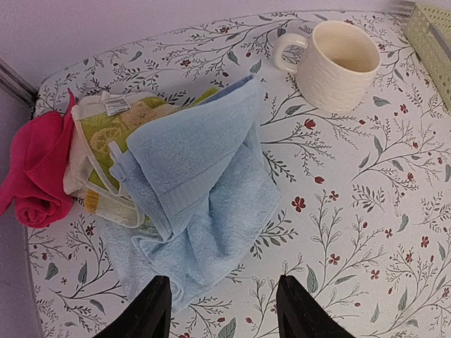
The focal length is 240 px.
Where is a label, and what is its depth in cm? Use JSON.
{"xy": [116, 105], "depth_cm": 26.8}
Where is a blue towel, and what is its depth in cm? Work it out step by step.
Location: (190, 169)
Edge pixels: (172, 114), (240, 259)
Size in the image = sqrt((240 - 172)^2 + (259 - 114)^2) = 160 px
Real size ≈ 14.6 cm
Distance = focal length * real size / size in the image = 240 * 14.6 / 160 = 21.9 cm
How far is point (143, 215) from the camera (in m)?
0.199
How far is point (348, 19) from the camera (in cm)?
35.4
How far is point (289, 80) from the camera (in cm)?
31.6
